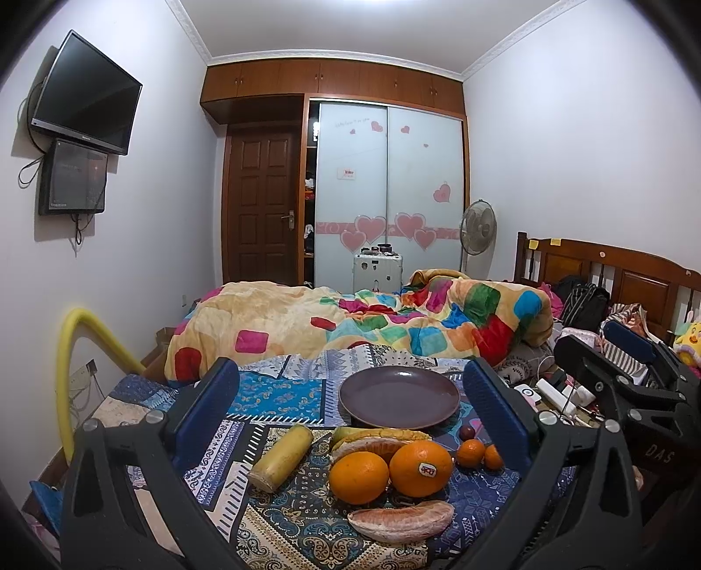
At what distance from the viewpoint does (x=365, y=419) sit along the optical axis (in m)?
0.34

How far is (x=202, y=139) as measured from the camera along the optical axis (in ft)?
6.68

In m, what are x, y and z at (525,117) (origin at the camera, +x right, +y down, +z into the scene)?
(1.254, -1.194, 1.367)

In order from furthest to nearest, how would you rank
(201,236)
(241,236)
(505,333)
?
(241,236), (201,236), (505,333)

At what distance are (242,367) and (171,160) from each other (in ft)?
6.03

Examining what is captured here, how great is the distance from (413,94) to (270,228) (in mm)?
1979

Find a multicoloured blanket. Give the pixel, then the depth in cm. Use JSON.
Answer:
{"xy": [394, 325], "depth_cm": 85.0}

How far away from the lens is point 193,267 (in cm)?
214.1

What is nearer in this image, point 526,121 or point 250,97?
point 526,121

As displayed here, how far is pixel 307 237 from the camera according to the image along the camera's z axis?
228.4 centimetres

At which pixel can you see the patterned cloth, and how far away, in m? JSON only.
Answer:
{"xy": [281, 395], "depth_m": 0.417}

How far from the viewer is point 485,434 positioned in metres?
0.30

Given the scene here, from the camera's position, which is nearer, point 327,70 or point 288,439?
point 288,439

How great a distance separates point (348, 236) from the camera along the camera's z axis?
225.4 centimetres

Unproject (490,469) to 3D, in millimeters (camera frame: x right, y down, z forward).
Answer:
(169, 226, 236)

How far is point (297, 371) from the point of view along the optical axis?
61.5 cm

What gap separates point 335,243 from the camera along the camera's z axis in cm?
225.1

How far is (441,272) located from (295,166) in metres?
2.06

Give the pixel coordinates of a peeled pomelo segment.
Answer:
(401, 522)

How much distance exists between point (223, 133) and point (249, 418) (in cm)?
305.9
